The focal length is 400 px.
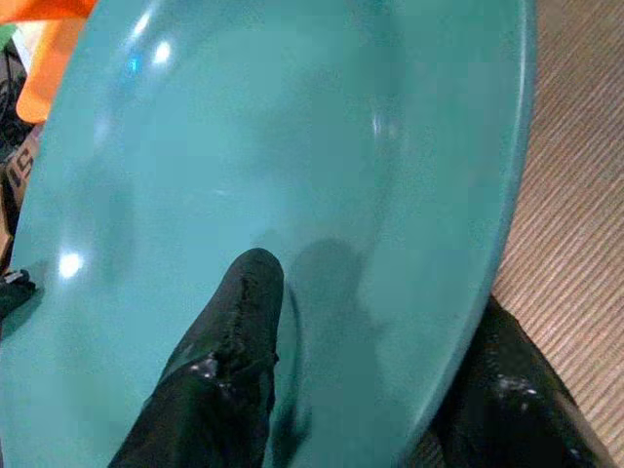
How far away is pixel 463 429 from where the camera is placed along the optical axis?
0.209 feet

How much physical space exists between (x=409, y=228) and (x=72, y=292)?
0.165 m

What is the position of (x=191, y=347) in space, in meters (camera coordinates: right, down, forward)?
(-0.020, 0.020, 0.066)

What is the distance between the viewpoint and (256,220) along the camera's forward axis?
0.121 metres

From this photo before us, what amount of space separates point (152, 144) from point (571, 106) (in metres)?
0.158

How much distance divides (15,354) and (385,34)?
18.7 cm

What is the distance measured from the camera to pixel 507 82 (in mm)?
62

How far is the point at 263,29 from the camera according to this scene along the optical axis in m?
0.136

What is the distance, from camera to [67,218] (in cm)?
19.6

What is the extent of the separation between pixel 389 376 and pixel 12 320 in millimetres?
182

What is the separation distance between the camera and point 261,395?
0.219 ft

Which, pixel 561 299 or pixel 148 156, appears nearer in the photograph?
pixel 561 299

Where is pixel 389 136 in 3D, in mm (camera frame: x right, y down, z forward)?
(18, -22, 94)

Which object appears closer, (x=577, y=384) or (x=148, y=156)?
(x=577, y=384)

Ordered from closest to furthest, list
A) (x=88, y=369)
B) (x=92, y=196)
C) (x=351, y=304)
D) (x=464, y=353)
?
(x=464, y=353), (x=351, y=304), (x=88, y=369), (x=92, y=196)

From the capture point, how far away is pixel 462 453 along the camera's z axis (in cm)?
6.3

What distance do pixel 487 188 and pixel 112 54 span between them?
7.61 inches

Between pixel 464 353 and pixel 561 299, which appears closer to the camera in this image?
pixel 464 353

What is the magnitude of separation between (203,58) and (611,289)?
158 millimetres

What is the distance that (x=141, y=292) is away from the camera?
0.150 meters

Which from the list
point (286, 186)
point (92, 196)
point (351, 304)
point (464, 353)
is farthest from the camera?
point (92, 196)

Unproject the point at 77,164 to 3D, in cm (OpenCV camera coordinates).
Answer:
(-12.0, -3.3, 20.1)

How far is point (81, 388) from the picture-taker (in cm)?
14.4
